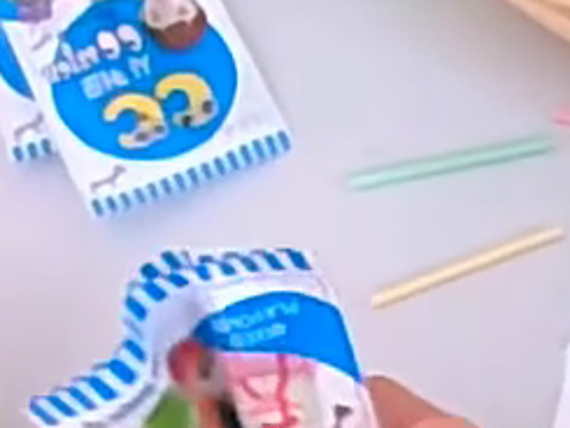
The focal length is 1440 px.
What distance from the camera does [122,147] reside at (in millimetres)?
445

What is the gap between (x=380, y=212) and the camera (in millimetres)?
450

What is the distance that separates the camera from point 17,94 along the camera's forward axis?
463mm

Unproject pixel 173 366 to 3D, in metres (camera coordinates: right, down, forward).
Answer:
(-0.019, 0.027, 0.256)

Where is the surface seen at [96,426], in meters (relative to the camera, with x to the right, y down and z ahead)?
(-0.031, 0.035, 0.245)

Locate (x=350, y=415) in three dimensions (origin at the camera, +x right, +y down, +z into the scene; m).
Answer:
(0.012, 0.036, 0.256)

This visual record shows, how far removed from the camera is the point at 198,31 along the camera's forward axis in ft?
1.521

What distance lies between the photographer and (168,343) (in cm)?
25.0

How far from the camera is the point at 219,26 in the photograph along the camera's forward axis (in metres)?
0.463

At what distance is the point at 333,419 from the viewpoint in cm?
25.5

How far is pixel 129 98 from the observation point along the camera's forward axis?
44.9 cm

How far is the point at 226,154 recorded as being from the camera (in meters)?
0.449
